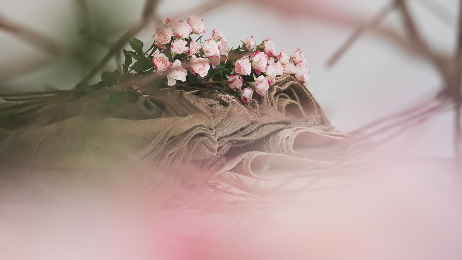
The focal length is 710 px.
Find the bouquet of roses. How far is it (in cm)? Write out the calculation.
Pixel: (213, 60)
Endpoints: (124, 50), (309, 72)
Apparent size = sqrt((309 - 124)^2 + (72 - 50)^2) = 186 px
True size: about 29.0 cm
Depth = focal length * true size / apparent size = 710 * 29.0 / 186 = 110.7 cm
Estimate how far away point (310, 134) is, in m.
1.011
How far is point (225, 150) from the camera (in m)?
0.968
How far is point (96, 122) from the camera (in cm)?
49.4
